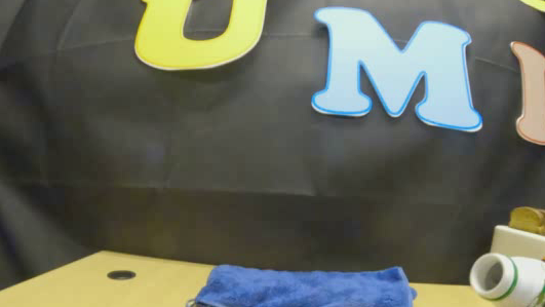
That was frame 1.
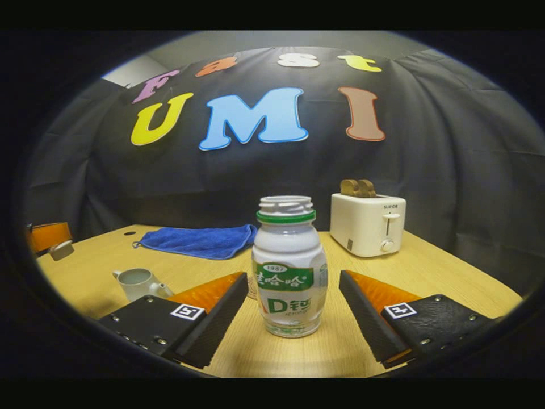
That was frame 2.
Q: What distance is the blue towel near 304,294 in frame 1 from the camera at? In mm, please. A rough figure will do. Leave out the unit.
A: 484
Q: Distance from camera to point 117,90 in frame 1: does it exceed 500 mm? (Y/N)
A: Y.
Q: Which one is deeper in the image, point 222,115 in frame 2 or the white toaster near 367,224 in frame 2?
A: point 222,115 in frame 2
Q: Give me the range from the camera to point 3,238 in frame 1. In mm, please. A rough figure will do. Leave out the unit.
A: 624
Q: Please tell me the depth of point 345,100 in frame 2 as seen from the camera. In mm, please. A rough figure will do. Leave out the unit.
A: 422
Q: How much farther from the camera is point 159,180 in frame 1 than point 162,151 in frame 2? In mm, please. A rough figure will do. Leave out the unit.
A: 200
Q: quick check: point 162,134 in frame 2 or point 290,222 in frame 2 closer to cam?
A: point 290,222 in frame 2
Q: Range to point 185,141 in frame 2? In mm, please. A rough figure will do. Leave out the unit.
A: 498
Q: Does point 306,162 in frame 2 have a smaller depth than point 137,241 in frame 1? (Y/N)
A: Y.
